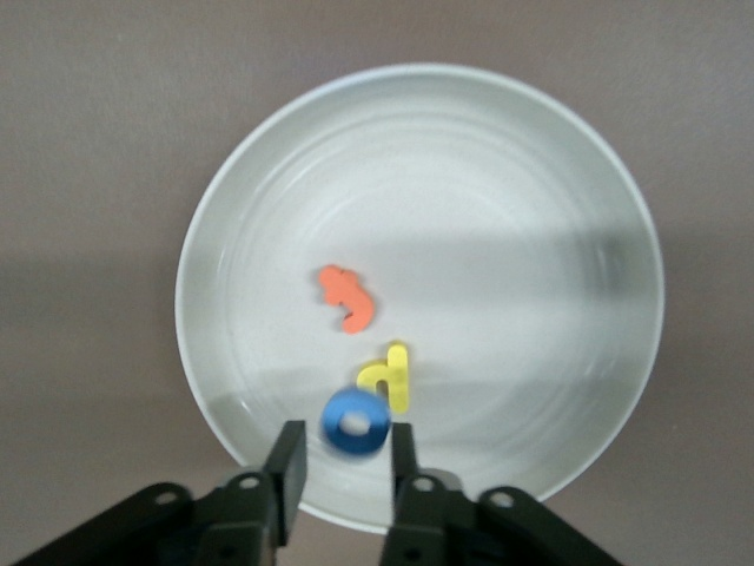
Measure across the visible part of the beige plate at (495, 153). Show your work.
Actual size ~ 19.6 cm
Opposite edges: (178, 343), (657, 243)
Apparent size = sqrt((657 - 178)**2 + (343 - 243)**2) = 489 px
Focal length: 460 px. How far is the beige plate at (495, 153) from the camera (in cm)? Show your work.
Depth = focal length * actual size / apparent size = 460 * 19.6 / 489 = 18.4 cm
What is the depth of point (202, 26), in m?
0.184
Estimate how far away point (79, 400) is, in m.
0.218
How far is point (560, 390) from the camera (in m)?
0.209
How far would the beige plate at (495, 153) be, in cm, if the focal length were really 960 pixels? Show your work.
Depth = focal length * actual size / apparent size = 960 * 19.6 / 489 = 38.5 cm
